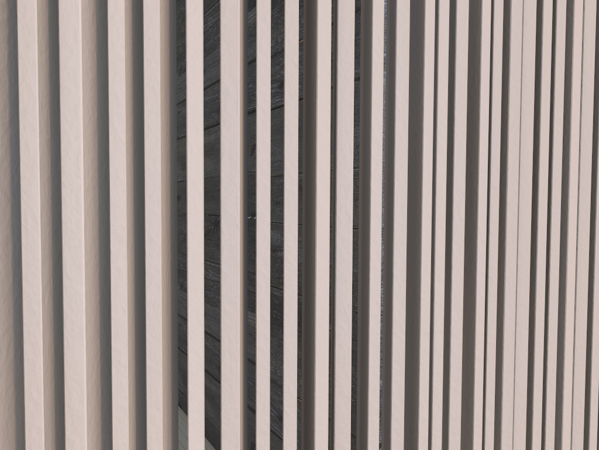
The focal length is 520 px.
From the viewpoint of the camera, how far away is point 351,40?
1.57ft

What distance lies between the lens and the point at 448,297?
0.57m

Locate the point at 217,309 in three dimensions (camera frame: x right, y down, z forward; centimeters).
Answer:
(-32, 33, 203)

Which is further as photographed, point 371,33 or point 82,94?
point 371,33

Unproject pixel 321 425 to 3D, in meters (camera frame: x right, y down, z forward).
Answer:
(0.02, 0.19, 0.48)

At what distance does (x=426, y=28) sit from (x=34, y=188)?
1.28 ft

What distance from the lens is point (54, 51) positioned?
15.2 inches

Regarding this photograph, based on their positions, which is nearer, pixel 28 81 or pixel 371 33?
pixel 28 81

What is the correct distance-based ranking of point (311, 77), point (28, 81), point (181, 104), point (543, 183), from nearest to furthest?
point (28, 81) < point (311, 77) < point (543, 183) < point (181, 104)

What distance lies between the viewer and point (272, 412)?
1.62 metres

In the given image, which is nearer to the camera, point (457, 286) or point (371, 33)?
point (371, 33)

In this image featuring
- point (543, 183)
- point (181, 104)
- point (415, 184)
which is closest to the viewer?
point (415, 184)

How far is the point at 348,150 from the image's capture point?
0.48 m

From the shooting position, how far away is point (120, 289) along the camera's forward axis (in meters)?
0.39

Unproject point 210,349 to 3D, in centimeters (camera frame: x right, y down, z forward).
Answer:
(-36, 51, 211)

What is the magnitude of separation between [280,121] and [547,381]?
3.57 ft

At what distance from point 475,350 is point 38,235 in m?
0.46

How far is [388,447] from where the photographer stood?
1.77 ft

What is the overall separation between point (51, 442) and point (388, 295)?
0.33 metres

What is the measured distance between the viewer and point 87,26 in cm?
37

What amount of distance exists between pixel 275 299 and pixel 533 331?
1023mm

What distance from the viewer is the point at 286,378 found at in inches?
18.2

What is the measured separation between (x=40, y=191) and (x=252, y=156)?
138cm
